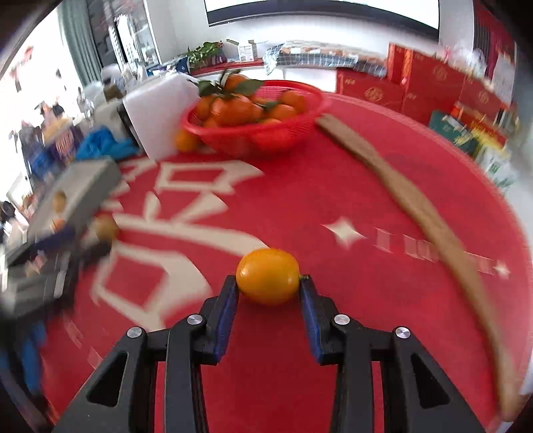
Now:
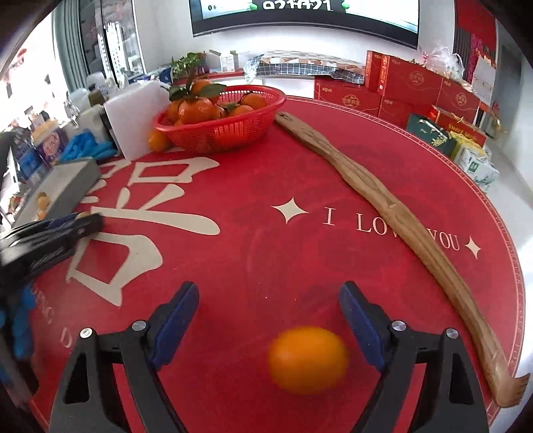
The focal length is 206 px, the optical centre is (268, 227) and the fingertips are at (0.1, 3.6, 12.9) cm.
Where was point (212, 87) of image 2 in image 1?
[247, 83]
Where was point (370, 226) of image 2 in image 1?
[418, 252]
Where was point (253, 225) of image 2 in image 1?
[303, 247]
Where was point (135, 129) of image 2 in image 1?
[160, 127]
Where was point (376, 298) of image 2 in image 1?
[423, 331]
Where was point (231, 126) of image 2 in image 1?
[275, 130]
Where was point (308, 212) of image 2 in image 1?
[359, 233]
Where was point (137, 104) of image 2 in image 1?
[160, 99]
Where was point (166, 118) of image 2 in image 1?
[195, 116]
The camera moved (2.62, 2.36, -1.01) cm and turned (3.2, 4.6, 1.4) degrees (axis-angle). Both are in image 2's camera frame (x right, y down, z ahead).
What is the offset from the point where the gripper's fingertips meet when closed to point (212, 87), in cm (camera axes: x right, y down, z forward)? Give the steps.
Match in image 1: (247, 83)
Lens distortion: too large to triangulate
Depth by eye ≈ 19.8 cm
Right of the camera ≈ -6.7 cm
Down from the camera ≈ -16.7 cm
From the fingertips = (right, down, depth) - fingertips = (-6.7, -16.7, 19.8) - (0.1, 3.6, 12.9) = (-6.8, -20.3, 6.9) cm
Between the fingers? no
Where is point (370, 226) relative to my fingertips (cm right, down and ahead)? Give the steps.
Match in image 1: (418, 252)
Lens distortion: too large to triangulate
Depth by eye ≈ 14.7 cm
Right of the camera ≈ 7.9 cm
Down from the camera ≈ -0.1 cm
From the fingertips = (right, down, depth) - fingertips = (7.9, -0.1, 14.7) - (0.1, 3.6, 12.9) = (7.8, -3.7, 1.8) cm
Between the fingers? no
